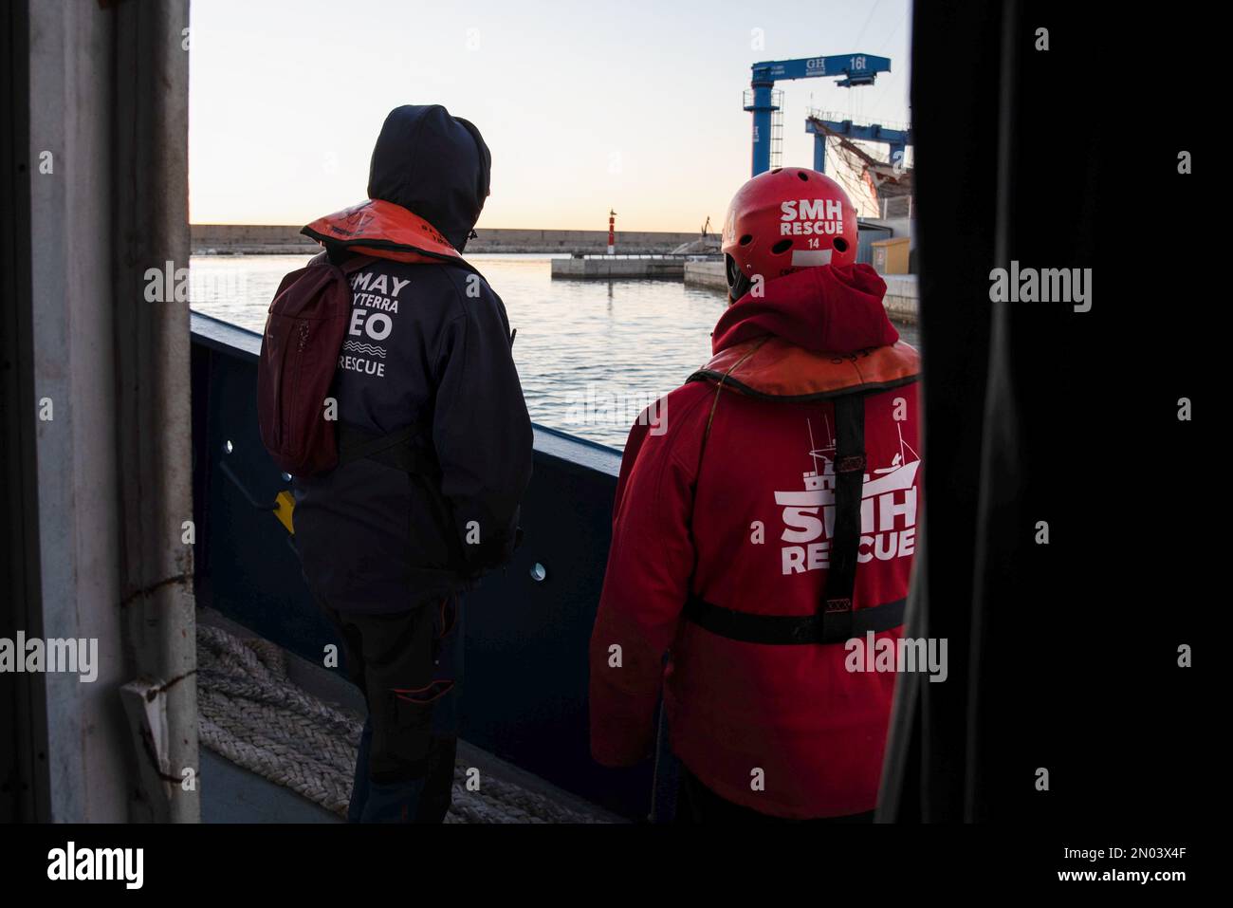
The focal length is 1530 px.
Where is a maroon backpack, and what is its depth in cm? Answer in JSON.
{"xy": [303, 364], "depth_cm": 339.1}
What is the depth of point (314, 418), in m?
3.339
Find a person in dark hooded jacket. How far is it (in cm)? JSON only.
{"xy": [412, 455], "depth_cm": 340.2}
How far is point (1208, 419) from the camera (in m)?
1.977
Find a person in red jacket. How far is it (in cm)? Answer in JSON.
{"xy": [768, 528], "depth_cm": 282.7}
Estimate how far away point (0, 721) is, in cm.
221.9
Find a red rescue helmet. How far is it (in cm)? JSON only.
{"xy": [787, 227], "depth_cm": 302.2}
